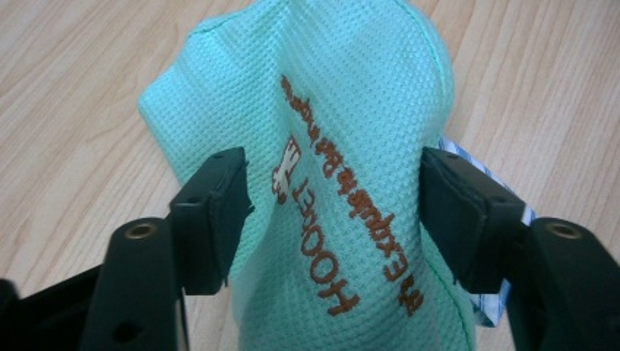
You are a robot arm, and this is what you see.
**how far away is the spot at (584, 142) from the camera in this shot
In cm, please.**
Roughly 13.9 centimetres

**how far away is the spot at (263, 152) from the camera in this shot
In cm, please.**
Roughly 12.8 centimetres

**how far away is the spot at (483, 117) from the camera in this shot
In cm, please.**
Roughly 14.6 centimetres

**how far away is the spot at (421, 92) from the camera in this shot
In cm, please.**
Roughly 9.7 centimetres

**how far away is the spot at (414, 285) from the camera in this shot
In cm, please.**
Roughly 7.8 centimetres

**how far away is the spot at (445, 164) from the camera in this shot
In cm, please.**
Roughly 8.3 centimetres

